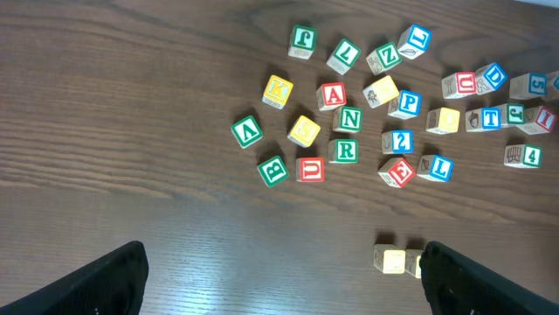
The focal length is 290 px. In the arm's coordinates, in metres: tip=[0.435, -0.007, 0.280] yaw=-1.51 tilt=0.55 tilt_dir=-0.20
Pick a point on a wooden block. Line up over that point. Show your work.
Wooden block: pixel (303, 34)
Spot straight below the gripper: (247, 198)
Error right in the image ≈ 0.067 m
Error up in the image ≈ 0.212 m
Image right, in the arm's axes = (cos(yaw), sin(yaw)) = (cos(-1.51), sin(-1.51)) = (0.061, -0.998)
Image up, in the arm's axes = (-sin(yaw), cos(yaw)) = (0.998, 0.061)
Move = error right × image right + error up × image up = 0.067 × (0.061, -0.998) + 0.212 × (0.998, 0.061) = (0.216, -0.054) m
Goal = tip + move = (0.435, -0.007) + (0.216, -0.054) = (0.651, -0.061) m
Distance to move = √(0.216² + (-0.054)²) = 0.223 m
Lined up to begin with (within 0.02 m)? 0.223 ≥ 0.02, so no
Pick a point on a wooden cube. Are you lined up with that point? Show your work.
Wooden cube: pixel (396, 171)
Spot straight below the gripper: (247, 198)
Error right in the image ≈ 0.196 m
Error up in the image ≈ 0.036 m
Image right, in the arm's axes = (cos(yaw), sin(yaw)) = (cos(-1.51), sin(-1.51)) = (0.061, -0.998)
Image up, in the arm's axes = (-sin(yaw), cos(yaw)) = (0.998, 0.061)
Move = error right × image right + error up × image up = 0.196 × (0.061, -0.998) + 0.036 × (0.998, 0.061) = (0.048, -0.193) m
Goal = tip + move = (0.435, -0.007) + (0.048, -0.193) = (0.483, -0.200) m
Distance to move = √(0.048² + (-0.193)²) = 0.199 m
Lined up (within 0.02 m)? 0.199 ≥ 0.02, so no
